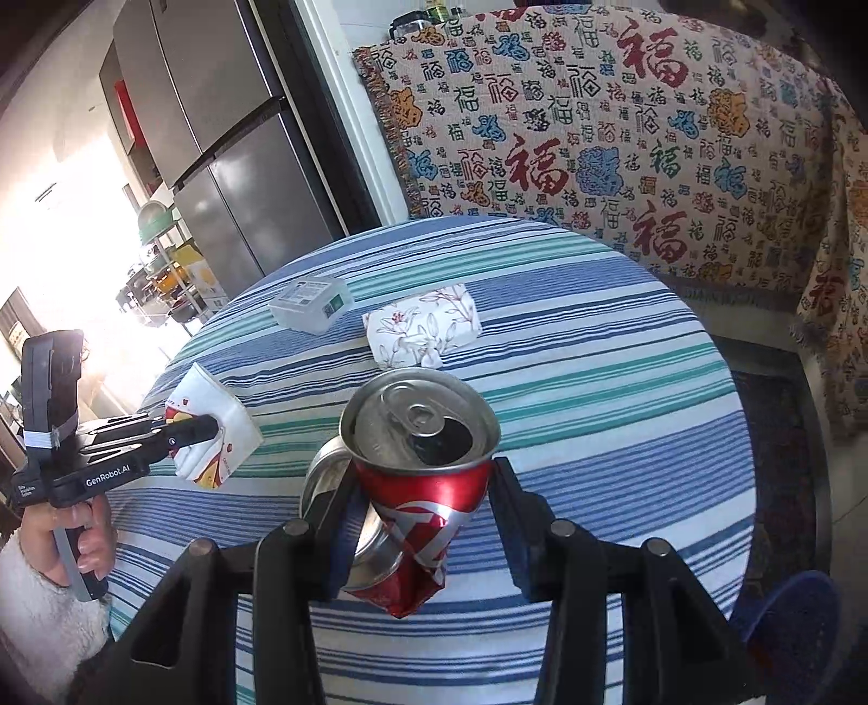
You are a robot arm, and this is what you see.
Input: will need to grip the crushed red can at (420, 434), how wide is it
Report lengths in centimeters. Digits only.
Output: 5.1
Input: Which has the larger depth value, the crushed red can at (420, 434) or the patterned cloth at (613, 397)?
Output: patterned cloth
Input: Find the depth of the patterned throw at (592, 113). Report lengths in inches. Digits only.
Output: 14.5
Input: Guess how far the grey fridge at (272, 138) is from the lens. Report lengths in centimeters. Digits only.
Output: 58.4
